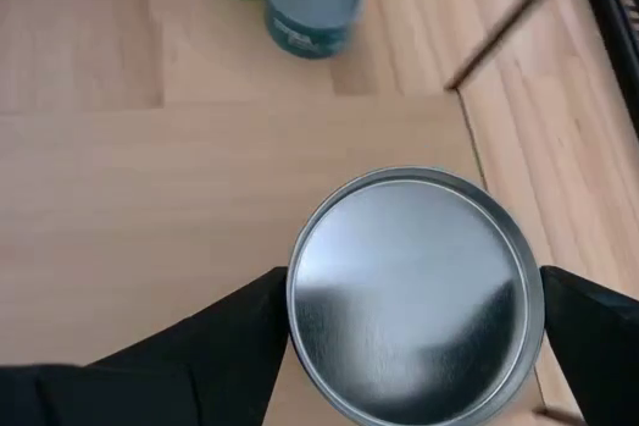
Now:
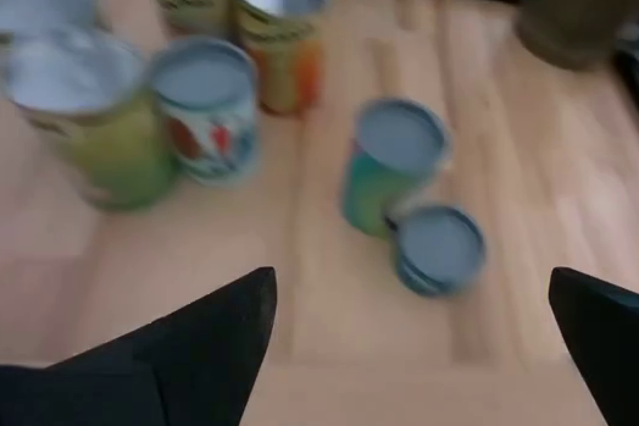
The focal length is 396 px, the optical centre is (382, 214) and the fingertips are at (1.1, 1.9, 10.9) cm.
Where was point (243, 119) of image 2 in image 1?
out of view
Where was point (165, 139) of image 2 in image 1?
out of view
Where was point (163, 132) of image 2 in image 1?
out of view
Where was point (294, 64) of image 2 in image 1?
out of view
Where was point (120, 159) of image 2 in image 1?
out of view
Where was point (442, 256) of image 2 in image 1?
[316, 5]
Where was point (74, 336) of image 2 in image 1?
out of view
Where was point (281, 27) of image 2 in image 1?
out of view
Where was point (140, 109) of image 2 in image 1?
out of view
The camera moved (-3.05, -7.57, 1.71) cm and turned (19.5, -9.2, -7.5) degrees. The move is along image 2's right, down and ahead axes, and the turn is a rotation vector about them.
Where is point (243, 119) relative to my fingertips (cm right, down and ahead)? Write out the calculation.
Same point in image 1: out of view, so can't triangulate
Depth by eye ≈ 26.6 cm
Right of the camera = (x - centre x) · depth / focal length = (243 - 382) · 26.6 / 396 = -9.3 cm
Down from the camera = (y - centre y) · depth / focal length = (119 - 214) · 26.6 / 396 = -6.4 cm
From the fingertips = (right, down, depth) - fingertips = (-9.3, -6.4, 26.6) - (1.1, 1.9, 10.9) = (-10.4, -8.3, 15.7) cm
Would the fingertips close on that exact spot? no
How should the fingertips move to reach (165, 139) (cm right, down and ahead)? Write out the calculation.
Same point in image 1: out of view, so can't triangulate
Depth by eye ≈ 26.4 cm
Right of the camera = (x - centre x) · depth / focal length = (165 - 382) · 26.4 / 396 = -14.5 cm
Down from the camera = (y - centre y) · depth / focal length = (139 - 214) · 26.4 / 396 = -5.0 cm
From the fingertips = (right, down, depth) - fingertips = (-14.5, -5.0, 26.4) - (1.1, 1.9, 10.9) = (-15.6, -6.9, 15.5) cm
Would the fingertips close on that exact spot? no
